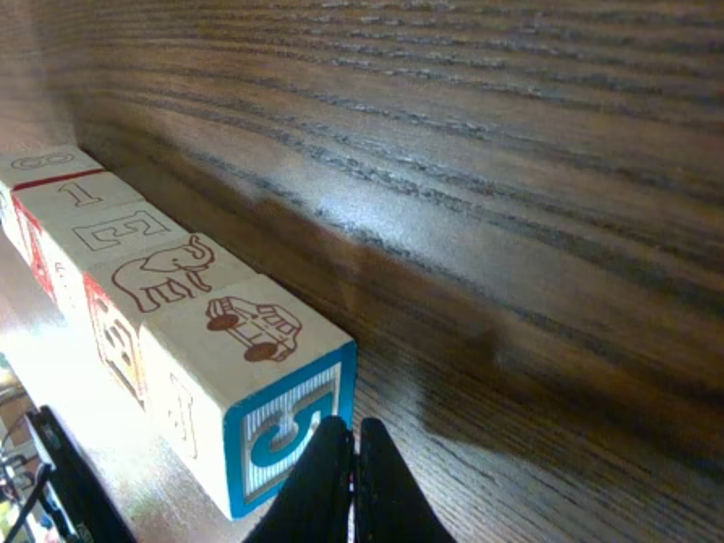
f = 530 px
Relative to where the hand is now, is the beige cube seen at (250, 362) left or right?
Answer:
Left
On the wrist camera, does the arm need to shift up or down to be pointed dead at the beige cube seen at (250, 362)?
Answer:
Up
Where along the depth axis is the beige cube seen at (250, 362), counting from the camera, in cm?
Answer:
About 9.3 centimetres
